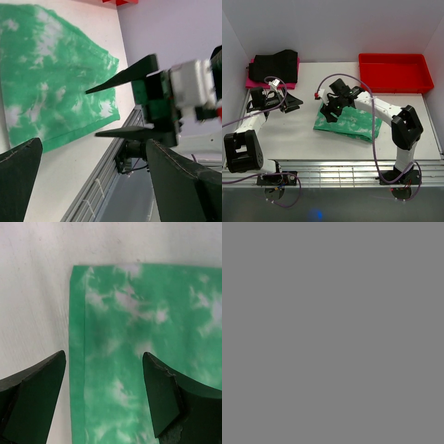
The trousers at 54,85 sits 21 cm from the gripper's fingertips.
